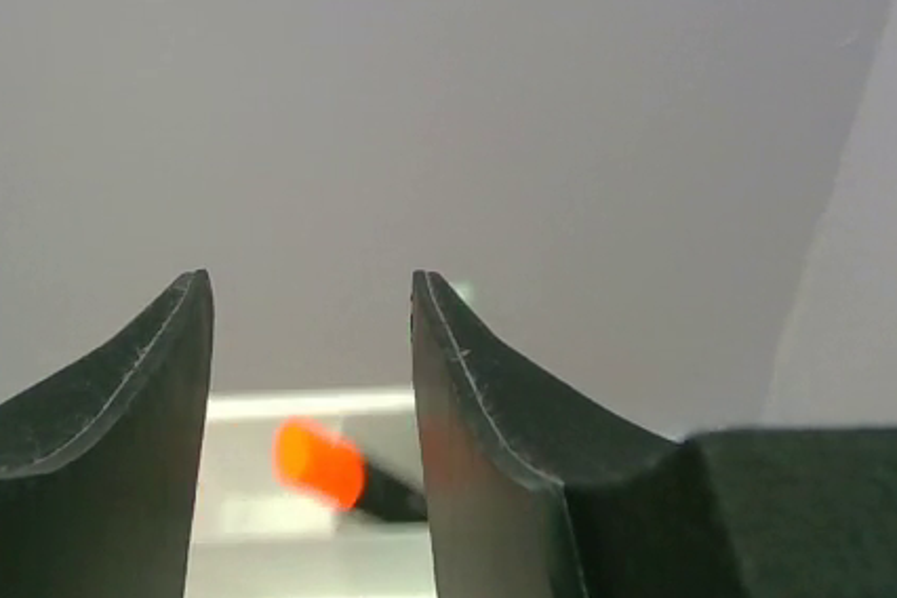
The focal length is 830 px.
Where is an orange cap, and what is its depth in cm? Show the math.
Location: (321, 464)
Opposite edges: (273, 440), (362, 484)
Size in pixels = √((362 − 273)² + (484 − 440)²) = 99 px
True size ≈ 4.0 cm
Depth = focal length × true size ÷ size in pixels = 830 × 4.0 ÷ 99 = 33.5 cm
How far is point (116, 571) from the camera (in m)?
0.086
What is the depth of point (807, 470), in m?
0.033
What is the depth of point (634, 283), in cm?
53.0
